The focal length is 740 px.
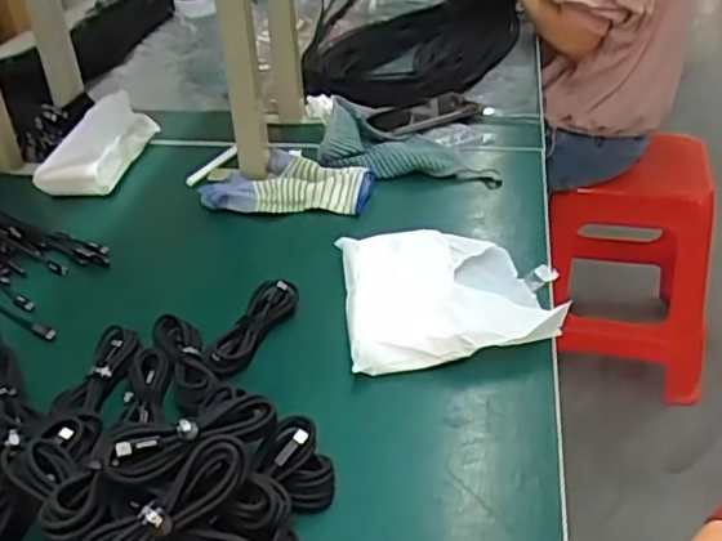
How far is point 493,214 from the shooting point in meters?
0.781

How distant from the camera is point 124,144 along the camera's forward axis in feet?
2.954

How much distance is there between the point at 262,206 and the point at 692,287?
1.195 metres

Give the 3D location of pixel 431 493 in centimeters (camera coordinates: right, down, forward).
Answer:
(4.6, 14.8, 48.9)

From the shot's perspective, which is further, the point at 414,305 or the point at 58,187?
the point at 58,187

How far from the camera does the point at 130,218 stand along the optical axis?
0.803 m

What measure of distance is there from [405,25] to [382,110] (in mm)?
317

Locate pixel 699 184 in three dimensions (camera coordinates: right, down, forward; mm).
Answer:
(684, -173, 1492)

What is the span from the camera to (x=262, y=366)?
61.2 cm

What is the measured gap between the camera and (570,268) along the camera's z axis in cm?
196.4

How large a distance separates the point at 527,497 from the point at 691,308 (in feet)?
4.369

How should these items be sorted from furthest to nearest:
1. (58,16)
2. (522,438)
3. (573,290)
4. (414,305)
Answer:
(573,290) → (58,16) → (414,305) → (522,438)

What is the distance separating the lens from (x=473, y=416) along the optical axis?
536 millimetres

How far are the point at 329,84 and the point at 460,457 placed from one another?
684 millimetres

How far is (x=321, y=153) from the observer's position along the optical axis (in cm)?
88.0

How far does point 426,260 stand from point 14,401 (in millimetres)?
357

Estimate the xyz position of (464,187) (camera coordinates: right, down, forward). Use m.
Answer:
(0.118, -0.095, 0.840)

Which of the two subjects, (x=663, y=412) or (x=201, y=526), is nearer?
(x=201, y=526)

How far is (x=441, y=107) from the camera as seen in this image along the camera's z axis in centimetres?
106.6

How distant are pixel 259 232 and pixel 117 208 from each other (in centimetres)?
18.1

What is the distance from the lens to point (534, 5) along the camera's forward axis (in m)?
1.173

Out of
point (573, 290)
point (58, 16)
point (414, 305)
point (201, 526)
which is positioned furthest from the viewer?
point (573, 290)

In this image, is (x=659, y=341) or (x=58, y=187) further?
(x=659, y=341)
